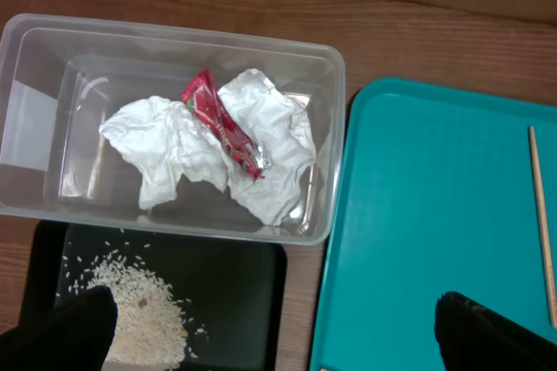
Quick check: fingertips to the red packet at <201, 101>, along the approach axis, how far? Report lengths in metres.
Something like 0.296 m.

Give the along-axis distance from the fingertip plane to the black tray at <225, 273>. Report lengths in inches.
About 9.3 in along the axis.

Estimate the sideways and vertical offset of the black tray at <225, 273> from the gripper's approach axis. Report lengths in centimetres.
It's 6.1 cm to the left and 19.2 cm down.

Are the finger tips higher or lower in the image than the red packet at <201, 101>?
The finger tips are lower in the image.

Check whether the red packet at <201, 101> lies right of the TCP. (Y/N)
N.

